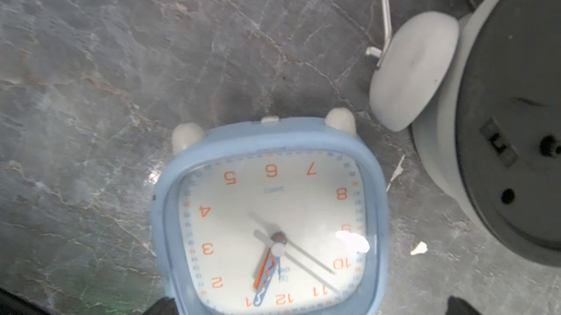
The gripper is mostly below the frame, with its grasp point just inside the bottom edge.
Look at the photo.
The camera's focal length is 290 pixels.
Please say if the small blue alarm clock @ <270, 219> is on the left or right of the tool. -> left
How far is the small blue alarm clock @ <270, 219> from where the picture was taken? A rough figure will do. Say it as you would aloud. -> eleven centimetres
